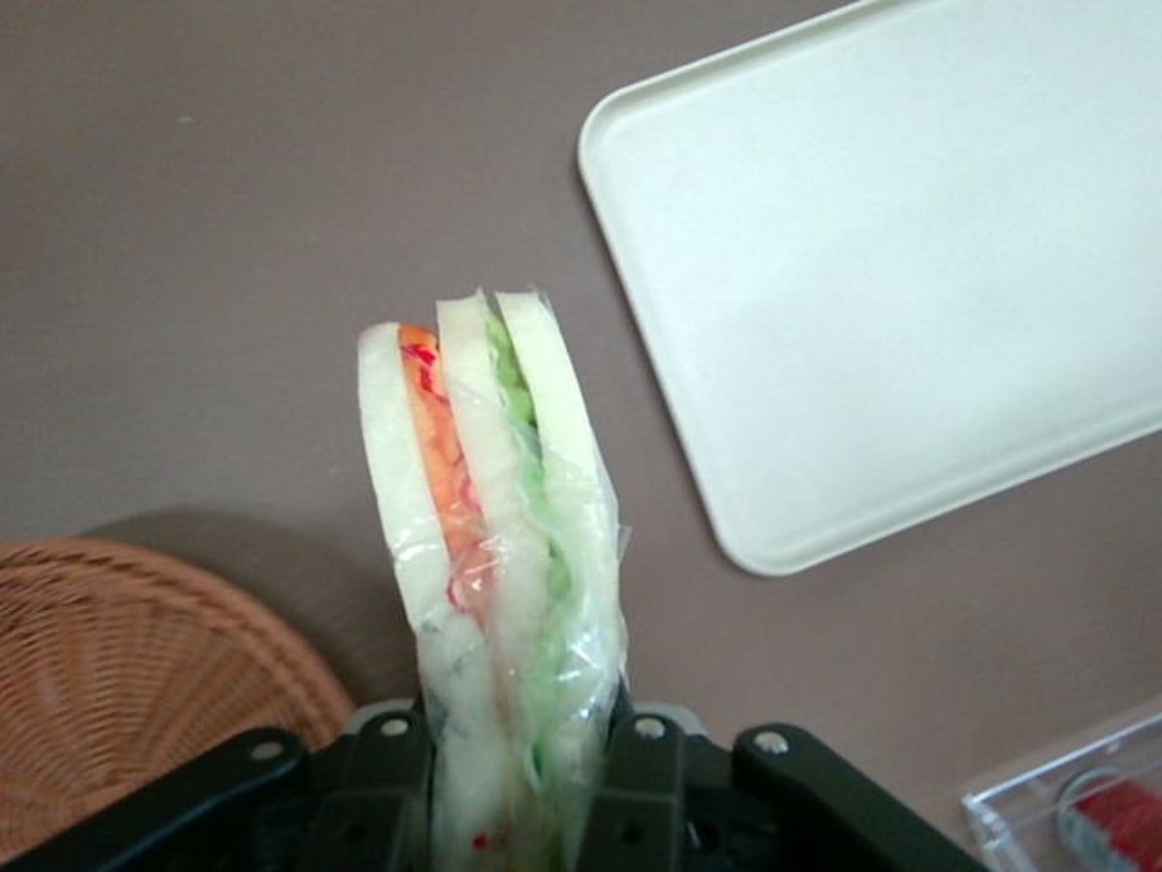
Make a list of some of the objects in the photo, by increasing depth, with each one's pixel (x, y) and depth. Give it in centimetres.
- brown wicker basket: [120, 665], 35.5 cm
- red item: [1112, 822], 36.7 cm
- white tray: [885, 266], 37.5 cm
- clear plastic container: [1012, 822], 39.2 cm

